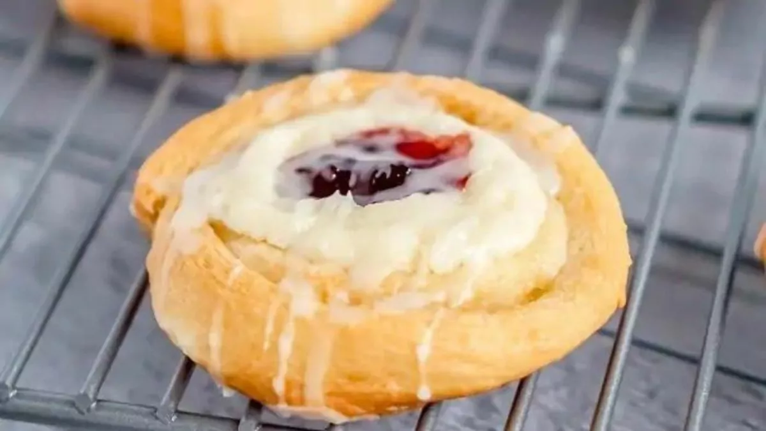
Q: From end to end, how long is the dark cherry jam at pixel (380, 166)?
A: Approximately 36 mm
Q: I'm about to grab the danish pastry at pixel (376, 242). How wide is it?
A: Approximately 90 mm
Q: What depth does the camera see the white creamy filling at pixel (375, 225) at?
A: Approximately 314 mm
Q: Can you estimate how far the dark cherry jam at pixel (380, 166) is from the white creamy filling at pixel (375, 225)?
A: Approximately 18 mm
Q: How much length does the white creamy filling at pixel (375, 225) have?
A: Approximately 70 mm
